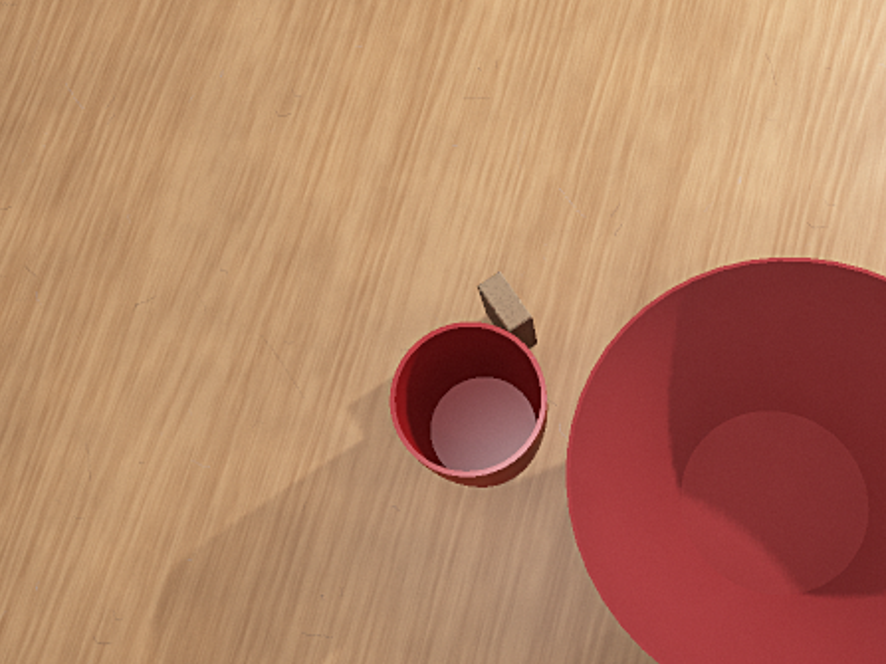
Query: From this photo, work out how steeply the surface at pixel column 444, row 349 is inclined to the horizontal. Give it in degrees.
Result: 87
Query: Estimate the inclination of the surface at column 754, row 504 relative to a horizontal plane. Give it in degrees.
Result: 0
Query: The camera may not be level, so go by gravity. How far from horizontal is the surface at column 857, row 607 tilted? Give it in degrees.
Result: 53
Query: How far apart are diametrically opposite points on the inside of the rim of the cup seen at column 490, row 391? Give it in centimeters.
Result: 7
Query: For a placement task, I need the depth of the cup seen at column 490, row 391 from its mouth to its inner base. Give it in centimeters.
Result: 7
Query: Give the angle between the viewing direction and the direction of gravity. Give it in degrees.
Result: 17
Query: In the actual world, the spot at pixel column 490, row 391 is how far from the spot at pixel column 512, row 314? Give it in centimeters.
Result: 6
